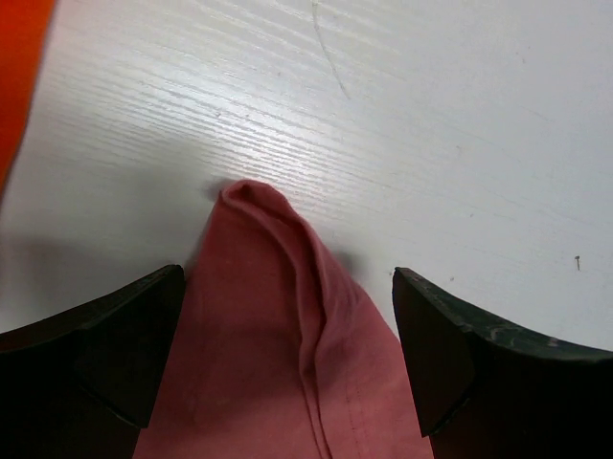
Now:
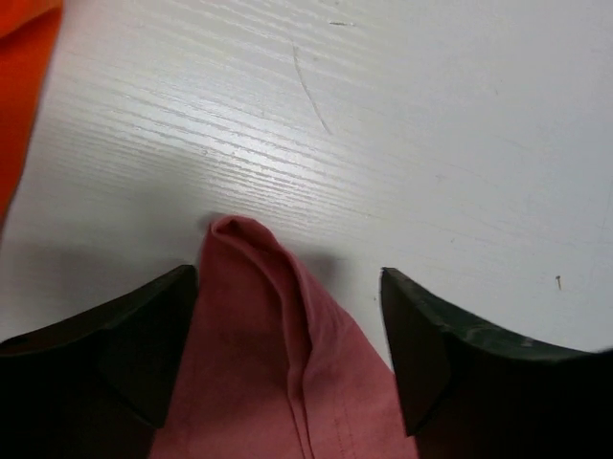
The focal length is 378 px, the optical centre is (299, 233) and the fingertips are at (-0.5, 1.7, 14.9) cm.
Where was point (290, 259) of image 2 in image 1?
[305, 227]
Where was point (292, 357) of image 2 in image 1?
[305, 330]
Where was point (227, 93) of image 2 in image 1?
[242, 51]
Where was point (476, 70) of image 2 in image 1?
[503, 35]
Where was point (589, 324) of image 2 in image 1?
[606, 307]
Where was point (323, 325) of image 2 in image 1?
[338, 298]
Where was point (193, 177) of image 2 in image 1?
[205, 140]
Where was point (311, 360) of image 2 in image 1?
[325, 333]
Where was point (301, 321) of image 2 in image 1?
[315, 293]
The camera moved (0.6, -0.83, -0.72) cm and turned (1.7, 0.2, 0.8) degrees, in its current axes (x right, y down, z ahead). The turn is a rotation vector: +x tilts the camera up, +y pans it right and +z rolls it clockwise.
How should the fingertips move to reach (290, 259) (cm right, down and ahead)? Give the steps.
Match in image 1: (305, 227)
Lens distortion: small
With the camera's turn undone = (305, 227) rotated by (-1.7, -0.2, -0.8) degrees = (304, 238)
Shift in y = 238 - 259 = -21 px
Pixels from centre = 238 - 233 = 5 px
Depth = (focal length × move down - pixels from centre × move ahead) / shift = (378 × (-0.83) - 5 × (-0.72)) / (-21) = (-313.74 - (-3.6)) / (-21) = -310.14 / (-21) = 14.8 cm
Right of the camera = (x - centre x) × depth / focal length = (290 - 299) × 14.8 / 378 = -0.4 cm
Down from the camera = (y - centre y) × depth / focal length = (259 - 233) × 14.8 / 378 = 1.0 cm
From the fingertips = (right, down, depth) - fingertips = (-0.4, 1.0, 14.8) - (-0.5, 1.7, 14.9) = (0.1, -0.7, -0.1) cm
Between the fingers? yes
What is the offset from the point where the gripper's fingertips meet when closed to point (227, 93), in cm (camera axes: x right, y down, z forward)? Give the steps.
Match in image 1: (242, 51)
Lens distortion: small
With the camera's turn undone = (242, 51) rotated by (-1.7, -0.2, -0.8) degrees = (239, 65)
Shift in y = 65 - 93 = -28 px
Pixels from centre = 65 - 233 = -168 px
Depth = (focal length × move down - pixels from centre × move ahead) / shift = (378 × (-0.83) - (-168) × (-0.72)) / (-28) = (-313.74 - 120.96) / (-28) = -434.7 / (-28) = 15.5 cm
Right of the camera = (x - centre x) × depth / focal length = (227 - 299) × 15.5 / 378 = -3.0 cm
Down from the camera = (y - centre y) × depth / focal length = (93 - 233) × 15.5 / 378 = -5.7 cm
From the fingertips = (right, down, depth) - fingertips = (-3.0, -5.7, 15.5) - (-0.5, 1.7, 14.9) = (-2.5, -7.4, 0.6) cm
Between the fingers? no
